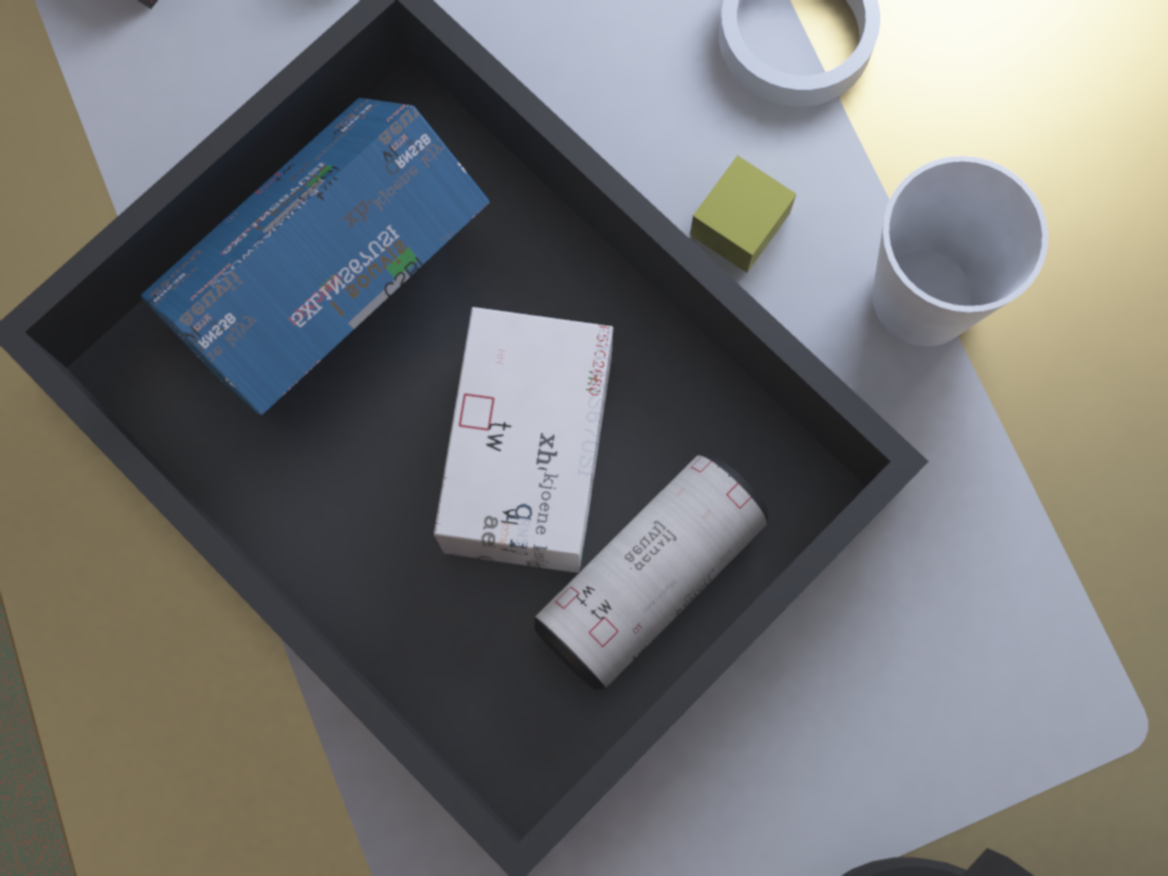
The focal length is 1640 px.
Tell me the distance between the camera and the block at (742, 213). Give it in m. Answer: 0.927 meters
How far away does the box at (525, 440) sit from the point where this was shot in m? Answer: 0.862 meters
What distance separates the spot at (502, 237) from the camera in m? Answer: 0.955 meters
How far is the can at (651, 570) from where the picture was taken in m? Answer: 0.858 meters
What's the distance from my viewpoint to the spot at (168, 345) in m? Answer: 0.941 meters
How far from the camera would you say the spot at (1009, 782) is in m? Answer: 0.888 meters
What's the as-the-crow-flies distance from the spot at (829, 808) to the box at (525, 440) in m? Answer: 0.258 meters
Guess how far the spot at (829, 808) is from the lens. Give it in m. Answer: 0.885 meters
